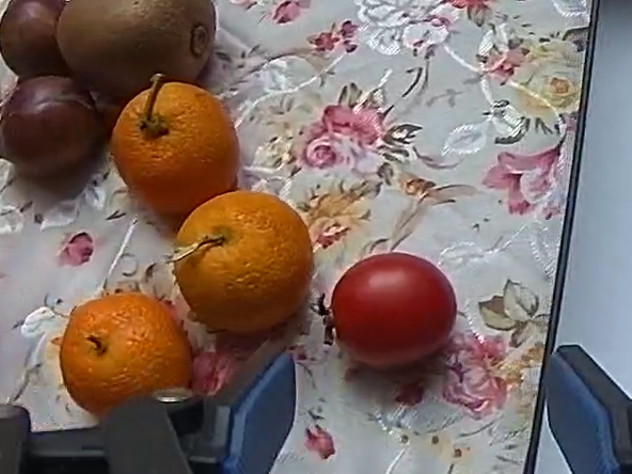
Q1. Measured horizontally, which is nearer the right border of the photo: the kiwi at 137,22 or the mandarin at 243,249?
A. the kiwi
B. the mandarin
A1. B

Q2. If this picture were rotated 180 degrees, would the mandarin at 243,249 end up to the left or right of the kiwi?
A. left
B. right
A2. A

